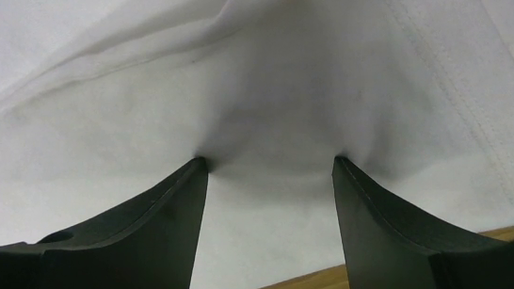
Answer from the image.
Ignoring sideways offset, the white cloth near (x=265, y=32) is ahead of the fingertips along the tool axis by 0.011 metres.
